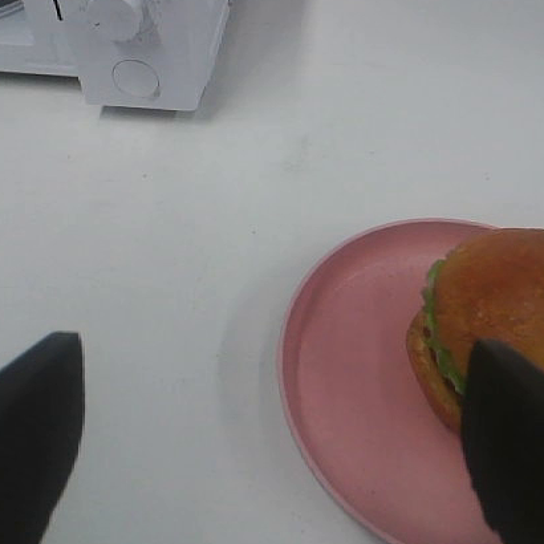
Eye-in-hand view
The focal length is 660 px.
### how much distance between gripper fingers and the burger
A: 208 mm
B: 1832 mm
C: 429 mm
D: 886 mm
A

### The pink plate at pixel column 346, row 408: lateral and vertical shift needed to align the TCP?
A: 41 mm left; 158 mm down
B: 41 mm left; 158 mm up
C: 41 mm right; 158 mm down
D: 41 mm right; 158 mm up
C

